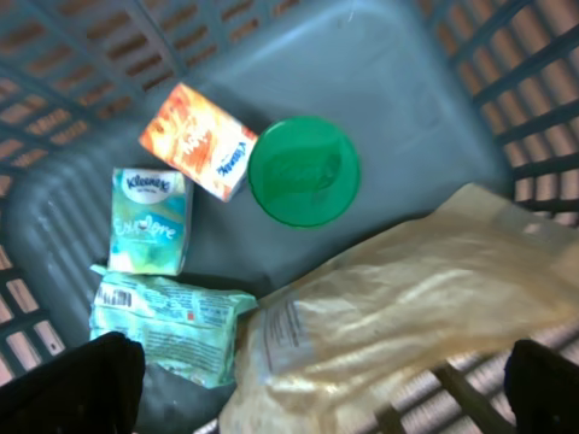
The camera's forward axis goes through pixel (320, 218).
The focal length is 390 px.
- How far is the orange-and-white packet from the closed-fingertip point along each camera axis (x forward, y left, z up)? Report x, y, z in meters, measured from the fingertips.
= [0.186, 0.088, 0.091]
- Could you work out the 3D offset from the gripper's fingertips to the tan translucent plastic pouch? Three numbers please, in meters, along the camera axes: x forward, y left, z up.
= [0.116, -0.087, 0.003]
